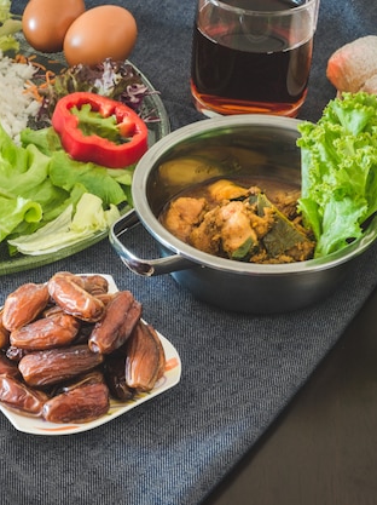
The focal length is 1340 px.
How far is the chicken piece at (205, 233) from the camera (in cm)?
78.9
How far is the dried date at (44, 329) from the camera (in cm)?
73.0
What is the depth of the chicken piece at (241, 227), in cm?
77.6
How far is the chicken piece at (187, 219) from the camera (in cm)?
80.6
